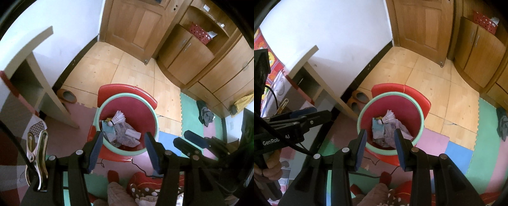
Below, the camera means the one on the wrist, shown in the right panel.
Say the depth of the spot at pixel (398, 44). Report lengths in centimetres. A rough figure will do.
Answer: Roughly 135 centimetres.
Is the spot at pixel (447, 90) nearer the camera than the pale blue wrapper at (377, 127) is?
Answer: No.
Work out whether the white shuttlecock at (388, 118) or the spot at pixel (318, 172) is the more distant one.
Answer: My answer is the white shuttlecock at (388, 118).
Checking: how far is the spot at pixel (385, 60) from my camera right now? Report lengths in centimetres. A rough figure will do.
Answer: The depth is 128 centimetres.
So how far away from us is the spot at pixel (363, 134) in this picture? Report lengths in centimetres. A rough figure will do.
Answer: Close to 10 centimetres.
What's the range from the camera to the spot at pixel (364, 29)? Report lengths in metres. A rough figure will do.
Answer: That's 0.81 metres.
